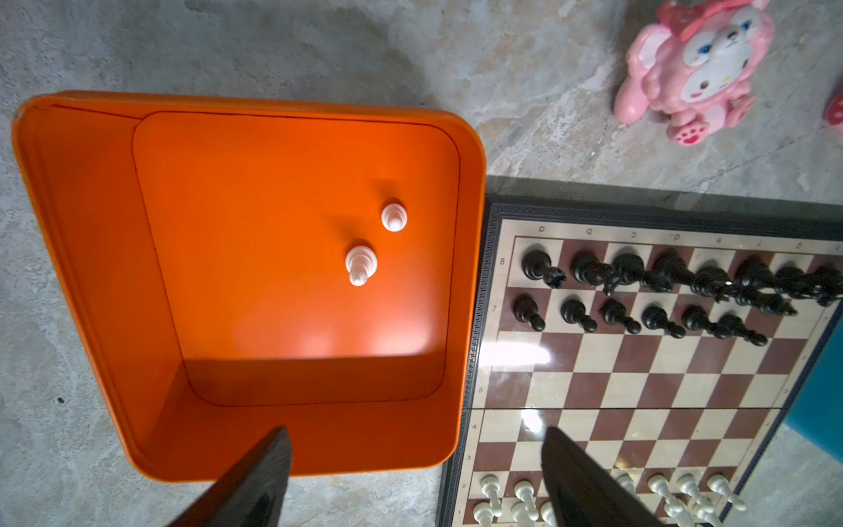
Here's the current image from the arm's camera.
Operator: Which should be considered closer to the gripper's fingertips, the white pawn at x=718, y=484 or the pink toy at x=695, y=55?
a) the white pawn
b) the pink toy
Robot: b) the pink toy
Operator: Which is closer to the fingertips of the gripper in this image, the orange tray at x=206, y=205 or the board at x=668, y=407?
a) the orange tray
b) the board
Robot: a) the orange tray
